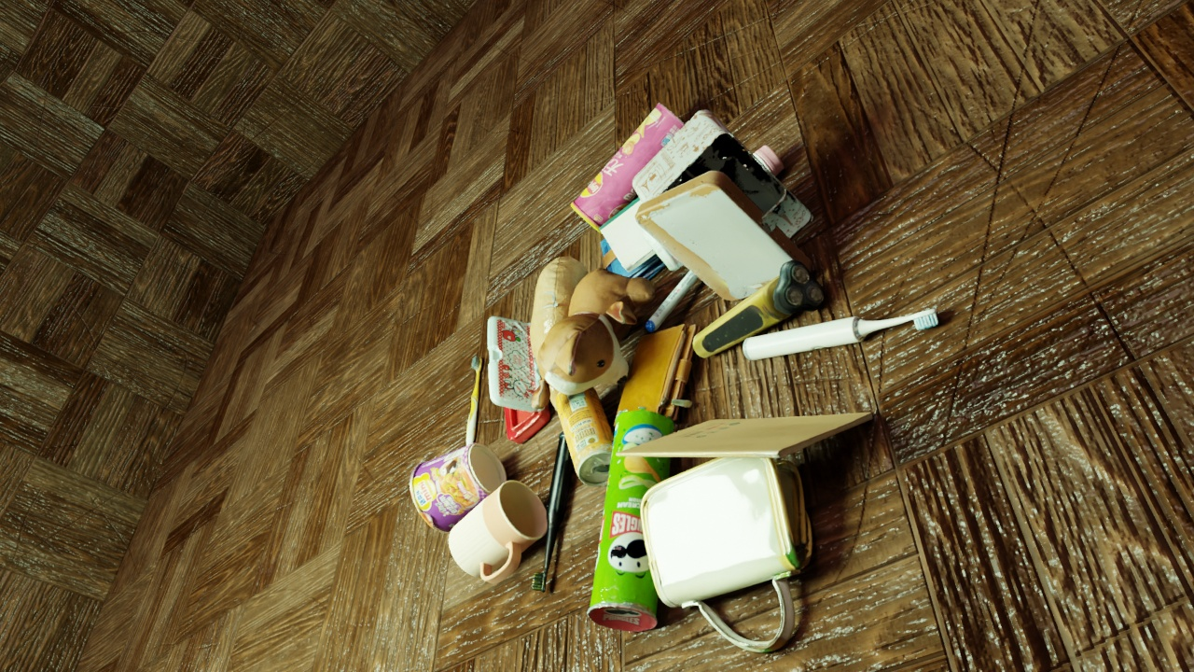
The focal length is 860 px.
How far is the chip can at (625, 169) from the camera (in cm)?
134.3
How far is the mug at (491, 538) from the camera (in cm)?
107.8
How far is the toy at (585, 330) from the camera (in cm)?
109.3
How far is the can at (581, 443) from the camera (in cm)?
107.6
